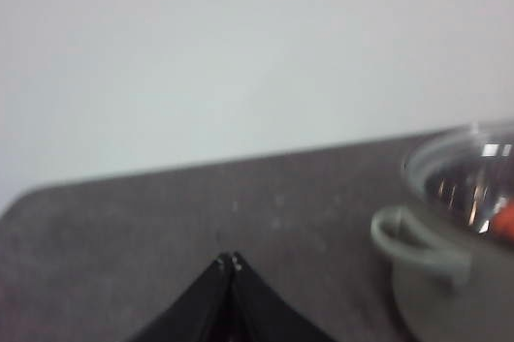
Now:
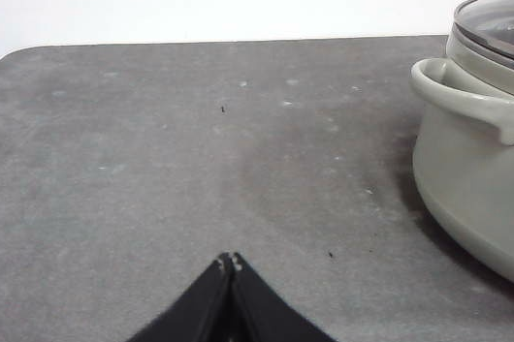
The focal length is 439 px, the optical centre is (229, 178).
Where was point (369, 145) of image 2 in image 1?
[355, 263]
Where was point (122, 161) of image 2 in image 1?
[129, 304]
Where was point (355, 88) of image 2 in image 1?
[338, 202]
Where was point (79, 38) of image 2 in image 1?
[82, 174]
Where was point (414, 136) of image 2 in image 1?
hidden
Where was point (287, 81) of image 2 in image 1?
[275, 200]
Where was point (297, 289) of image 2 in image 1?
out of view
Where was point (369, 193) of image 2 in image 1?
[360, 316]
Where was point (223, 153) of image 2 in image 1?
hidden
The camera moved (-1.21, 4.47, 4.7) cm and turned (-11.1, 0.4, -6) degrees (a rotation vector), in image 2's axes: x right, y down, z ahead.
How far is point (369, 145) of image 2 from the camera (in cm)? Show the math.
In image 1: (355, 263)
Lens distortion: small
Corrected for the turn = (355, 263) rotated by (11.1, -0.4, 6) degrees = (344, 189)
Disparity in y = 189 - 145 = 44 px
Pixels from centre = 189 - 178 = 11 px
Depth = (focal length * move down - pixels from centre * move ahead) / disparity = (439 * 4.47 - 11 * 4.7) / 44 = (1962.33 - 51.7) / 44 = 1910.63 / 44 = 43.4 cm
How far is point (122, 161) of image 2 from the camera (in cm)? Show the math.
In image 1: (129, 304)
Lens distortion: small
Corrected for the turn = (129, 304) rotated by (11.1, -0.4, 6) degrees = (121, 205)
Disparity in y = 205 - 161 = 44 px
Pixels from centre = 205 - 178 = 27 px
Depth = (focal length * move down - pixels from centre * move ahead) / disparity = (439 * 4.47 - 27 * 4.7) / 44 = (1962.33 - 126.9) / 44 = 1835.43 / 44 = 41.7 cm
